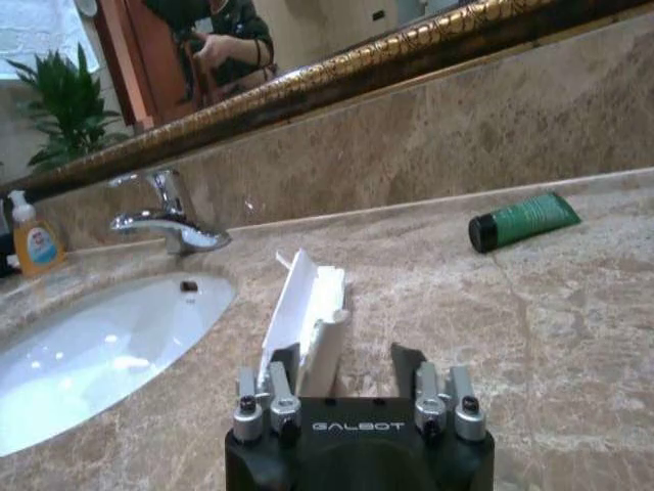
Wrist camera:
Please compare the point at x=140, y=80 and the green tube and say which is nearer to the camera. The green tube
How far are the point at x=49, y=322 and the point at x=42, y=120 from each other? About 81.6cm
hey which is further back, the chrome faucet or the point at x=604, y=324 The chrome faucet
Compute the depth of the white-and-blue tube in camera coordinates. Not in view
